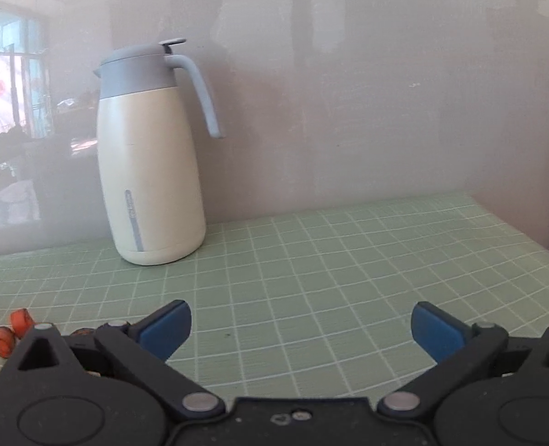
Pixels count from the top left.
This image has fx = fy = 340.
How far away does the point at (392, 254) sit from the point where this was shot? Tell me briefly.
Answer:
Roughly 39.9 centimetres.
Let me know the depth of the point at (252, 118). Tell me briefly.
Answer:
That's 48.8 centimetres.
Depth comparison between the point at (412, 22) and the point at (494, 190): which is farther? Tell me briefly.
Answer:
The point at (494, 190) is farther.
